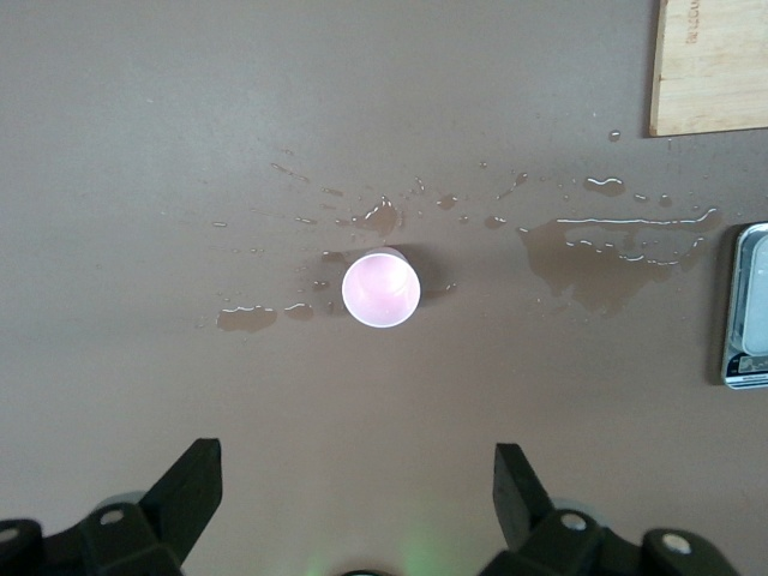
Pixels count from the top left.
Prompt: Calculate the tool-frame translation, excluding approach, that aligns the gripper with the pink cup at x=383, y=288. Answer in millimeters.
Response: right by 5 mm, up by 37 mm

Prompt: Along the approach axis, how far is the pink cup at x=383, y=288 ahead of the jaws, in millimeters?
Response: 339 mm

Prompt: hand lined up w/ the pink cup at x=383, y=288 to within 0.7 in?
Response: no

